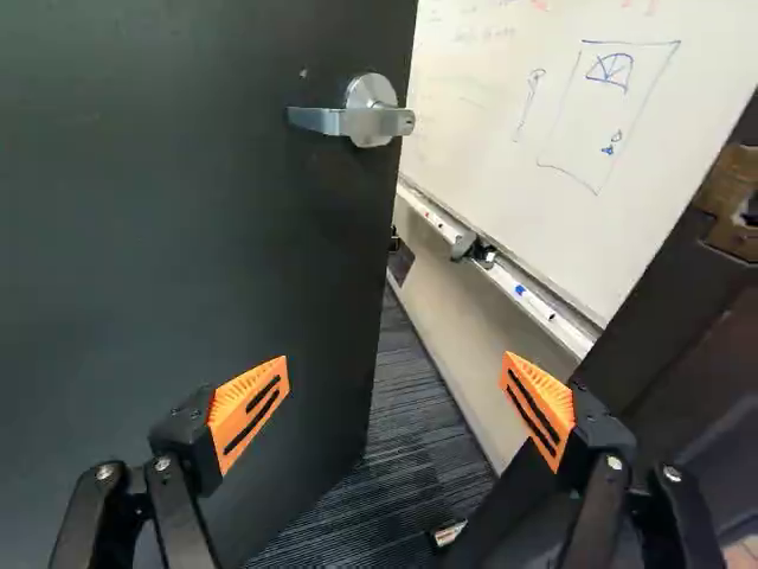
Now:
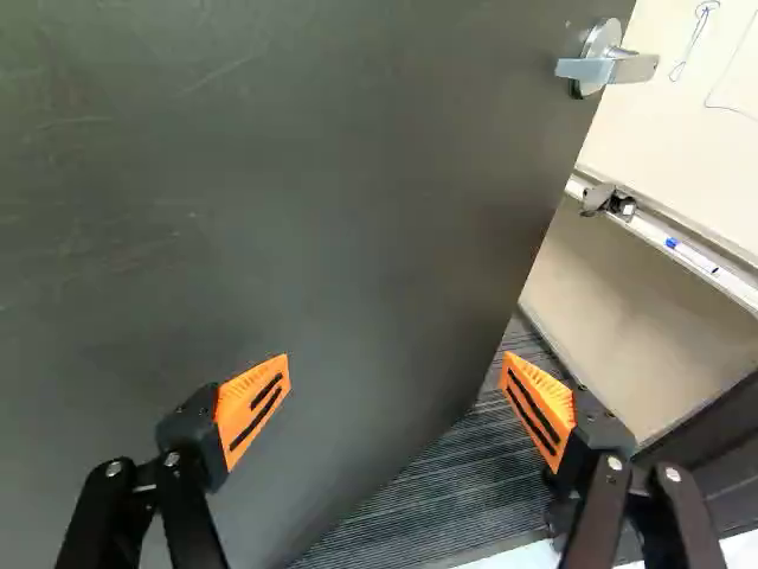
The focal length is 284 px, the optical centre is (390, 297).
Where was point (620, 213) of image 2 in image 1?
[483, 261]
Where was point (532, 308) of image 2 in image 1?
[437, 347]
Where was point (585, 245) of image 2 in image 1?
[473, 288]
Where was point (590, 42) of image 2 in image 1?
[347, 95]
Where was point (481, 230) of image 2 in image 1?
[267, 276]
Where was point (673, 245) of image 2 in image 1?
[520, 292]
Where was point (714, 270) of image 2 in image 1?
[551, 317]
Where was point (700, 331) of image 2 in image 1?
[560, 372]
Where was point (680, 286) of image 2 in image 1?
[541, 329]
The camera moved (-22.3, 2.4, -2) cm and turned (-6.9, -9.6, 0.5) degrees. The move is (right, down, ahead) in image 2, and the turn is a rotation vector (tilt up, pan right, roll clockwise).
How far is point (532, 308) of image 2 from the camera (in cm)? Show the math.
In image 1: (437, 347)
Lens distortion: small
Without the rotation = (437, 347) rotated by (6.9, 9.6, -0.5) degrees = (487, 313)
Disparity in x = 487 - 532 = -45 px
Pixels from centre = 487 - 390 = 97 px
Depth = (focal length · move right - pixels from centre · move ahead) / disparity = (284 · (-22.3) - 97 · (-2)) / (-45) = (-6333.2 - (-194)) / (-45) = -6139.2 / (-45) = 136.4 cm
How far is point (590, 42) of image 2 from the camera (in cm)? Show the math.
In image 1: (347, 95)
Lens distortion: too large to triangulate
Depth by eye ≈ 30.5 cm
